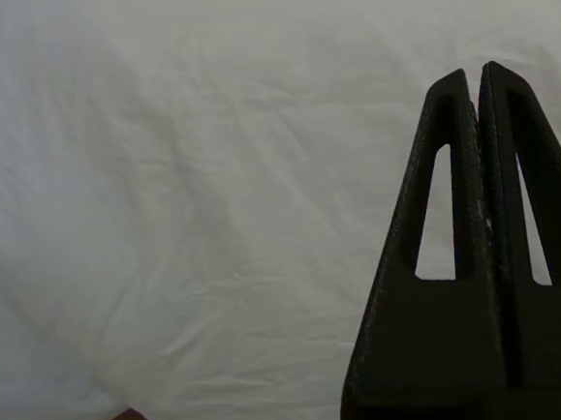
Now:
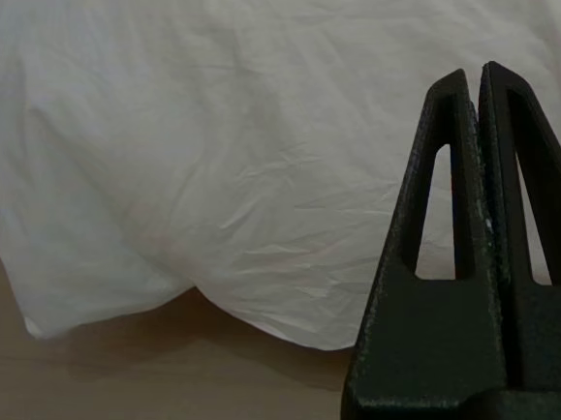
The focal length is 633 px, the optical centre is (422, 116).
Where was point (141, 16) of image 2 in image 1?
[60, 96]
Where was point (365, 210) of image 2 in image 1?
[339, 342]
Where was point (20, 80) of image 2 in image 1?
out of view
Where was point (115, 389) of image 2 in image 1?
out of view
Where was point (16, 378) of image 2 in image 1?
out of view
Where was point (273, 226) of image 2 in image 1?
[227, 355]
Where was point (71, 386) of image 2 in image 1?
out of view
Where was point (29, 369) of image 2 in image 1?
out of view
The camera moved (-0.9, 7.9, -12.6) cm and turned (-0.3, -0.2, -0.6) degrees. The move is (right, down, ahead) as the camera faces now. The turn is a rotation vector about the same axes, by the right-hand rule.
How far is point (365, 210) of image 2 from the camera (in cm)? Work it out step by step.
Match in image 1: (339, 342)
Lens distortion: small
With the camera's turn undone = (339, 342) rotated by (0.3, 0.2, 0.6) degrees = (339, 337)
Parallax in y = 337 − 210 = 127 px
Pixels from centre = 337 − 116 = 221 px
Depth = (focal length × move down − pixels from centre × move ahead) / parallax = (633 × 7.9 − 221 × (-12.6)) / 127 = (5000.7 − (-2784.6)) / 127 = 7785.3 / 127 = 61.3 cm
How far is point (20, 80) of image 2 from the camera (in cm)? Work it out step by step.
Match in image 1: out of view, so can't triangulate
Estimated depth ≈ 65.3 cm
